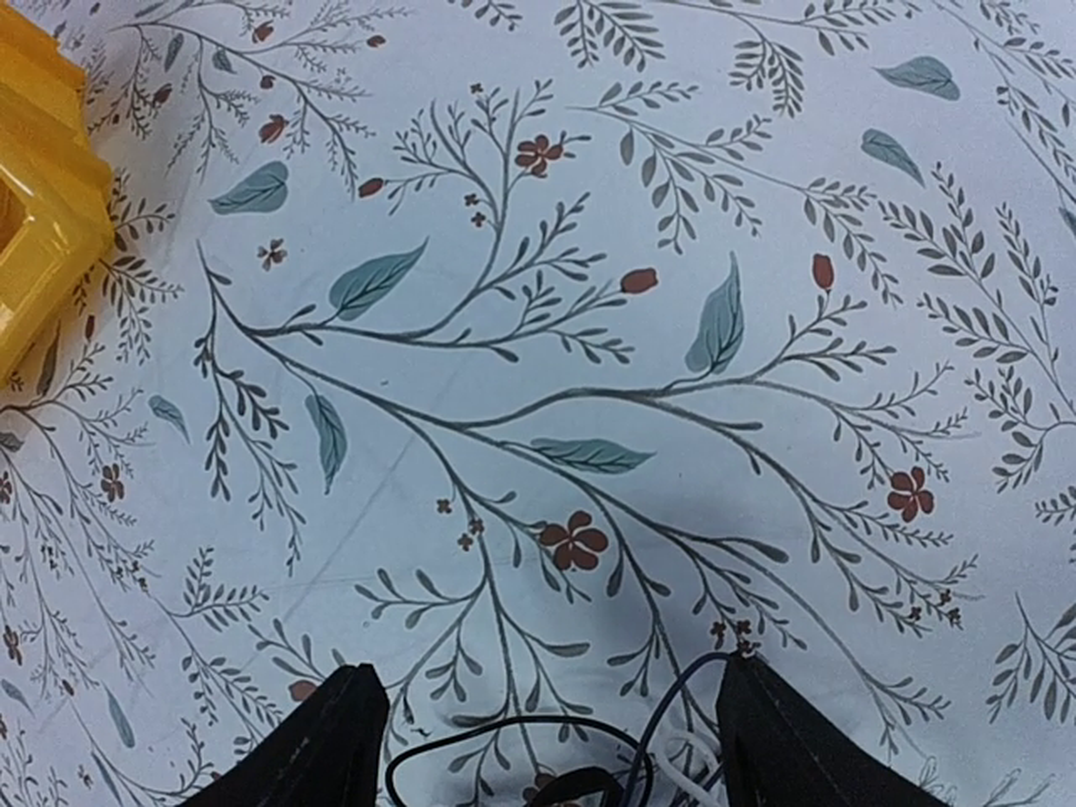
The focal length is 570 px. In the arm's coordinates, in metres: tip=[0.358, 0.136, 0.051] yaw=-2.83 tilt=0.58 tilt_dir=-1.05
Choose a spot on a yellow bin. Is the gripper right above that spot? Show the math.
Yellow bin: pixel (76, 200)
Where the gripper would land: (572, 627)
Gap right in the image ≈ -0.163 m
Gap up in the image ≈ 0.131 m
Image right, in the arm's axes = (cos(yaw), sin(yaw)) = (cos(-2.83), sin(-2.83)) = (-0.952, -0.307)
Image up, in the arm's axes = (-sin(yaw), cos(yaw)) = (0.307, -0.952)
Move = gap right × image right + gap up × image up = -0.163 × (-0.952, -0.307) + 0.131 × (0.307, -0.952) = (0.195, -0.075) m
Goal = tip + move = (0.358, 0.136) + (0.195, -0.075) = (0.553, 0.061) m
Distance to move = √(0.195² + (-0.075)²) = 0.209 m
Lined up (within 0.02 m)? 0.209 ≥ 0.02, so no
